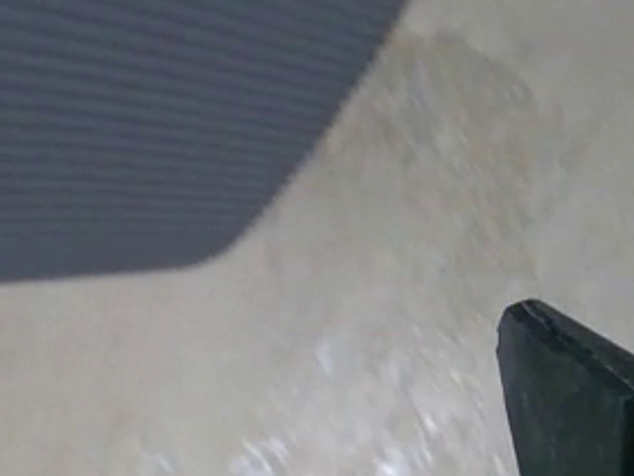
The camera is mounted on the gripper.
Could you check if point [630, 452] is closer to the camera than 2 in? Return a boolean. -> False
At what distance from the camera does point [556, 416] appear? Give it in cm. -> 12.7 cm.
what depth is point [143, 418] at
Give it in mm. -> 378 mm.
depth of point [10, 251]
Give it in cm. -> 26.7 cm.
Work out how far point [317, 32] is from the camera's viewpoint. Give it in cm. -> 29.0 cm.
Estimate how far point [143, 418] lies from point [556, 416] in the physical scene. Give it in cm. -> 27.3 cm.
